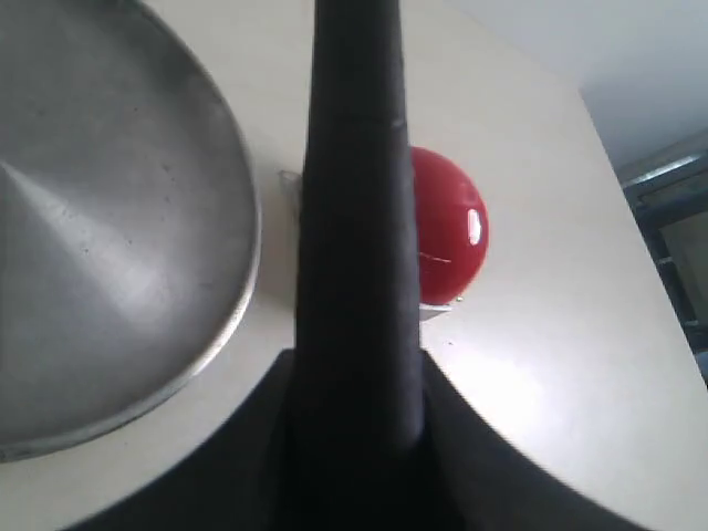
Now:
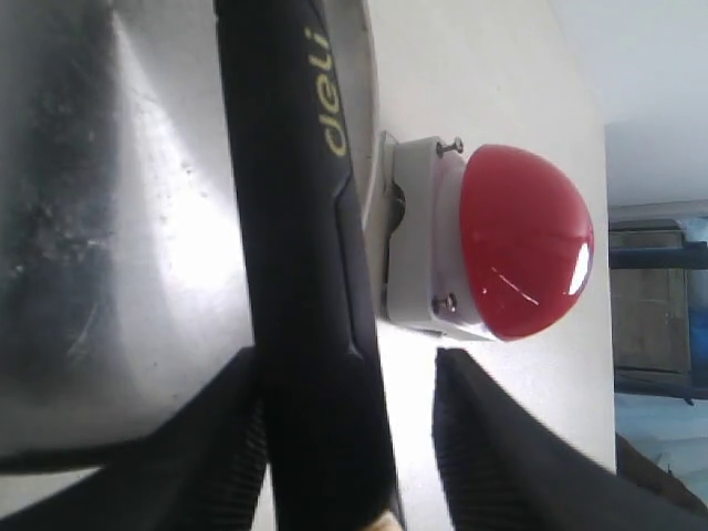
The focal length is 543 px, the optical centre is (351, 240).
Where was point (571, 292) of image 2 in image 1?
[473, 243]
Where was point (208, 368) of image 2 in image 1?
[137, 384]
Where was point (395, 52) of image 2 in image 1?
[279, 108]
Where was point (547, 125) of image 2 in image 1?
[491, 113]
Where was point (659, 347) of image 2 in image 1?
out of view
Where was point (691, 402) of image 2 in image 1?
out of view
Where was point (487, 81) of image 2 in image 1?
hidden
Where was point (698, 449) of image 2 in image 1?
out of view
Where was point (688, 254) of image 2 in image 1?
out of view
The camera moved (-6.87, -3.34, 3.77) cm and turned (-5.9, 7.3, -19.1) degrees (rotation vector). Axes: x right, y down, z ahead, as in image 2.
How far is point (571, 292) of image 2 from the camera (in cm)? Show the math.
Same point in image 1: (473, 243)
Lens distortion: small
With the camera's turn undone = (473, 243) rotated by (5.9, -7.3, 19.1) degrees = (405, 216)
Disparity in x = 405 - 571 = -166 px
Pixels from centre = 405 - 351 = 54 px
Depth = (focal length * move right - pixels from centre * move ahead) / disparity = (543 * (-6.87) - 54 * 3.77) / (-166) = (-3730.41 - 203.58) / (-166) = -3933.99 / (-166) = 23.7 cm
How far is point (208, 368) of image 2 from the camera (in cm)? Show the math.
Same point in image 1: (137, 384)
Lens distortion: small
With the camera's turn undone = (137, 384) rotated by (5.9, -7.3, 19.1) degrees = (29, 241)
Disparity in x = 29 - 208 = -179 px
Pixels from centre = 29 - 351 = -322 px
Depth = (focal length * move right - pixels from centre * move ahead) / disparity = (543 * (-6.87) - (-322) * 3.77) / (-179) = (-3730.41 - (-1213.94)) / (-179) = -2516.47 / (-179) = 14.1 cm
